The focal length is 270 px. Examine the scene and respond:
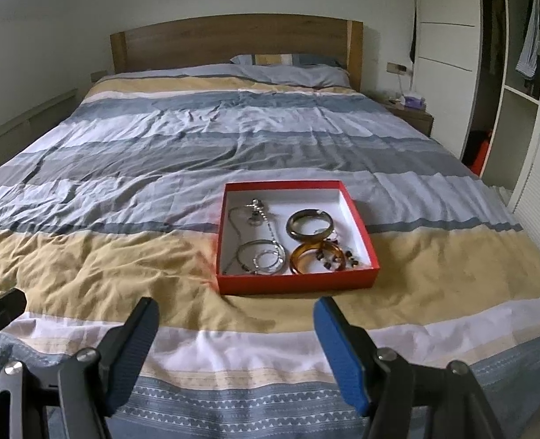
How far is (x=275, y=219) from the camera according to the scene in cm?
44.4

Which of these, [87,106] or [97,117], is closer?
[97,117]

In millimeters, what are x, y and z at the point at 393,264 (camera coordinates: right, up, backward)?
(182, -64, -367)

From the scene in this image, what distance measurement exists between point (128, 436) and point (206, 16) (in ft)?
7.010

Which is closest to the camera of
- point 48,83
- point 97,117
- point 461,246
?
point 461,246

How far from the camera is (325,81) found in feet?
4.939

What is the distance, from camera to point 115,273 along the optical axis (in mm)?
316

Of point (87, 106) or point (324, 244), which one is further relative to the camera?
point (87, 106)

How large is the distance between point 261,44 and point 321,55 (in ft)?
1.395

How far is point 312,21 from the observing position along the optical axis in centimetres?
153.6

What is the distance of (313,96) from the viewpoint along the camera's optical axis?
4.185 ft

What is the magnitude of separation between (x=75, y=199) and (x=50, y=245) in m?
0.155

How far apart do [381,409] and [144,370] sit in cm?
24.6

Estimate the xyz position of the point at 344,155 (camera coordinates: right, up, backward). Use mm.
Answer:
(188, 159, -649)

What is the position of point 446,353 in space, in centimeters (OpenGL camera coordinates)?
(21.4, -15.2, -24.3)

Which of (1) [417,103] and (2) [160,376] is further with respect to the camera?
(1) [417,103]

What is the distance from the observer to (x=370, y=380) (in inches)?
2.69

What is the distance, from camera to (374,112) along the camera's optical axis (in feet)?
3.528

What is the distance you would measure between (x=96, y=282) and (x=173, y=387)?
0.181 metres

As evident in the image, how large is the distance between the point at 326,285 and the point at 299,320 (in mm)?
57

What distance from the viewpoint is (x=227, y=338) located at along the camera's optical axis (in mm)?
270

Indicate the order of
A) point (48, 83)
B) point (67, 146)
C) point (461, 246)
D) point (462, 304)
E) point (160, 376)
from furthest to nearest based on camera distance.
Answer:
point (48, 83)
point (67, 146)
point (461, 246)
point (462, 304)
point (160, 376)

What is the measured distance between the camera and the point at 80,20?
1321mm
